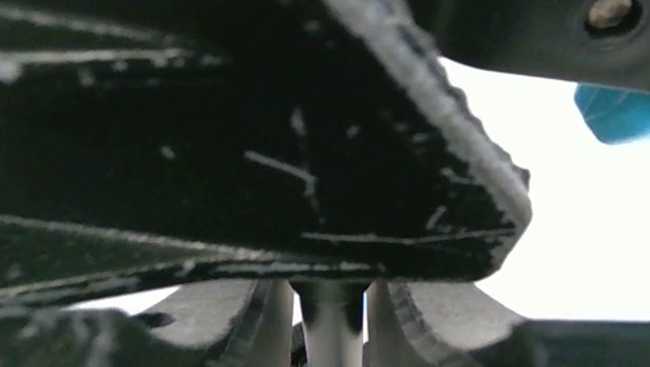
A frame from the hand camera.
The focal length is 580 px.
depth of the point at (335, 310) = 9.0 cm.
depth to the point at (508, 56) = 6.7 cm.
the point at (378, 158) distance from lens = 4.6 cm.
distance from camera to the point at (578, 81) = 6.8 cm.
